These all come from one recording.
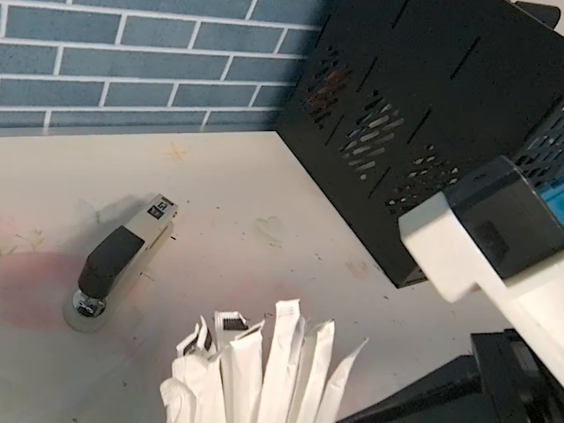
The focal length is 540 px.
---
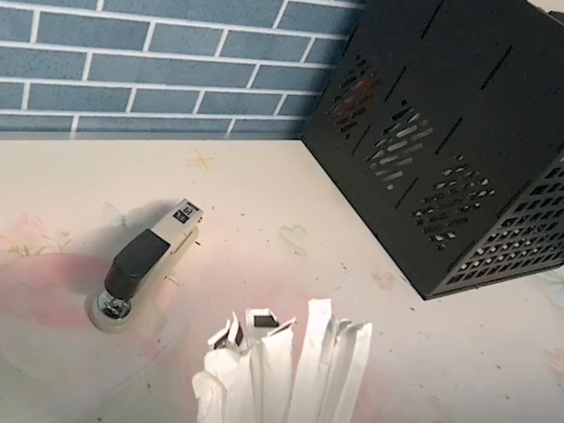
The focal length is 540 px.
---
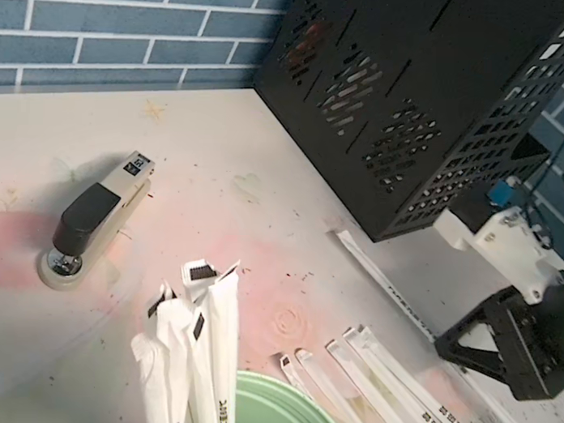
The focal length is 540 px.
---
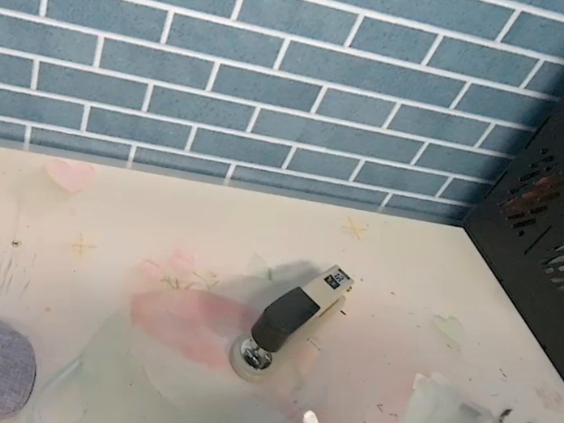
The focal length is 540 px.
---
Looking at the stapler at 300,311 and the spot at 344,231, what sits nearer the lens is the stapler at 300,311.
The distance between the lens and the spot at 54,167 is 53 cm.
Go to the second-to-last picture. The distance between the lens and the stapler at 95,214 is 40 cm.
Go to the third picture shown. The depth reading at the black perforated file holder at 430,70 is 55 cm.
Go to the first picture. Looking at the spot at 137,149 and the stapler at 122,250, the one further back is the spot at 137,149.
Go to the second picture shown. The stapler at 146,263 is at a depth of 42 cm.
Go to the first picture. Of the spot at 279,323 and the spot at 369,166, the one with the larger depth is the spot at 369,166.
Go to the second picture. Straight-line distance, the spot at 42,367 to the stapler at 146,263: 11 cm.
